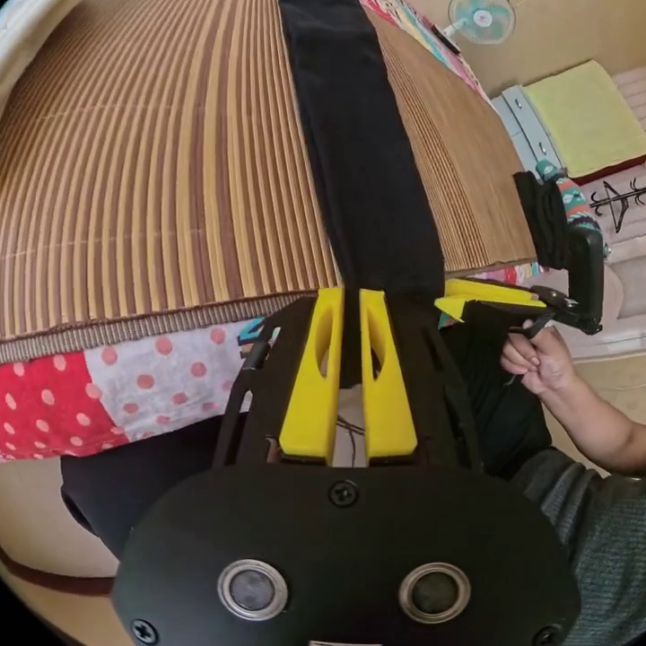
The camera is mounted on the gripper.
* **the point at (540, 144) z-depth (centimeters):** 123
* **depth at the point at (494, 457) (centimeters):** 39
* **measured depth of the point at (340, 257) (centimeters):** 20
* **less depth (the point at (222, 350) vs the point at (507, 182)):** point at (222, 350)
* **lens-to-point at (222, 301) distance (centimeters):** 15
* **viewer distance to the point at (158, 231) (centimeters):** 13
